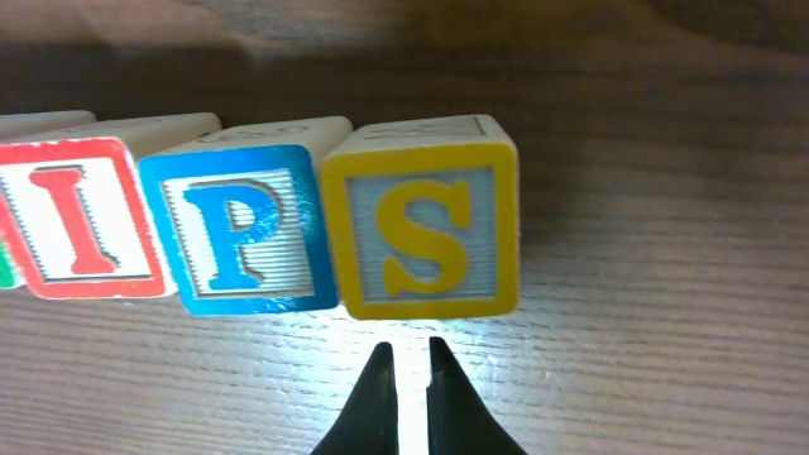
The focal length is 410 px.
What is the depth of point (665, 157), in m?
0.086
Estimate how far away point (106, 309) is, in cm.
11.6
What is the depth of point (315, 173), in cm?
6.3
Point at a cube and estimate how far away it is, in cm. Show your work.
Pixel: (420, 175)
Endpoints: (326, 216), (517, 216)
Size in the image = 517 - 326 = 191 px
True size ~ 3.0 cm
Distance = focal length * true size / size in the image = 410 * 3.0 / 191 = 6.4 cm
